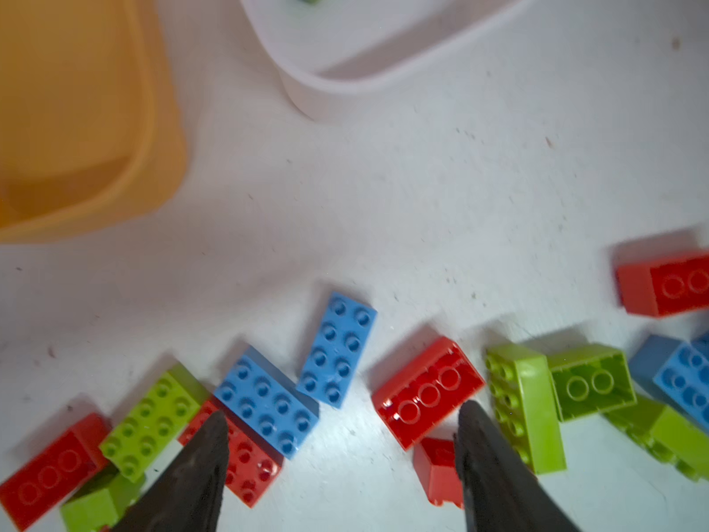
<question>Horizontally, relative to the studs-up blue brick at (256, 392), is the on-edge lime green brick at (519, 373) left or right in the picture?</question>
<answer>right</answer>
<question>Would the fingertips move past the studs-up blue brick at (256, 392) with the gripper advancing 10 centimetres? True or false?</question>
<answer>true</answer>
